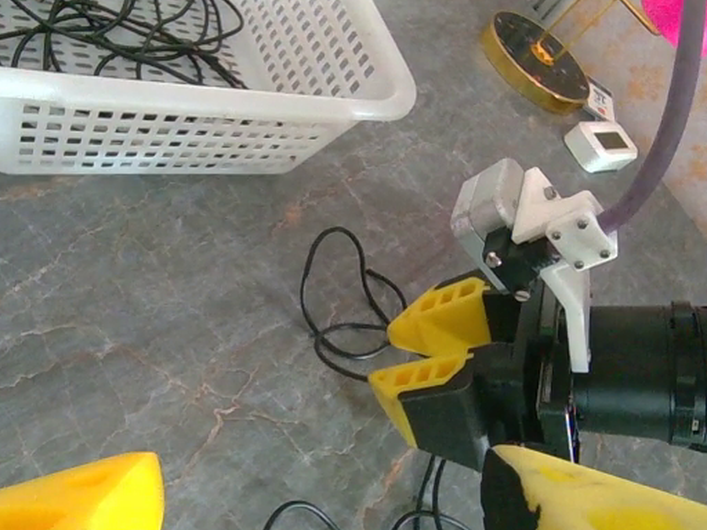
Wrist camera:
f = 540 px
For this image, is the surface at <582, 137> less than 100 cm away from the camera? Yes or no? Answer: yes
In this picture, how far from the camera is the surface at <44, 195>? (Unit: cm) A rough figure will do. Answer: approximately 29 cm
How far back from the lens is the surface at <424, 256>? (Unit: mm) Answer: approximately 421 mm
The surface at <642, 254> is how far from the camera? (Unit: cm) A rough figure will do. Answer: approximately 59 cm
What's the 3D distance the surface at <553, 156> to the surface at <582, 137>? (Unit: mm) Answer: approximately 45 mm
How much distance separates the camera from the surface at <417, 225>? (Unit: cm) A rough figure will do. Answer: approximately 44 cm
